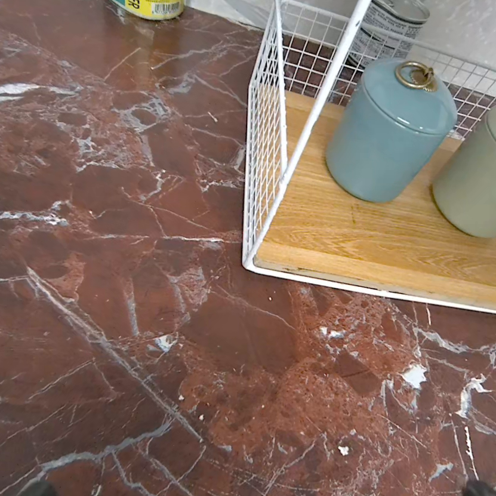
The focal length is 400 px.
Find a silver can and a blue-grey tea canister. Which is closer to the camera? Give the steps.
Silver can: at (397, 14), depth ≈ 41.5 cm
Blue-grey tea canister: at (397, 123), depth ≈ 27.3 cm
Comparison: 27.3 < 41.5
Closer to the camera: blue-grey tea canister
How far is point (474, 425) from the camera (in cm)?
27.5
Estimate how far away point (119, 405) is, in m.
0.22
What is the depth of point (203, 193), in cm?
30.9
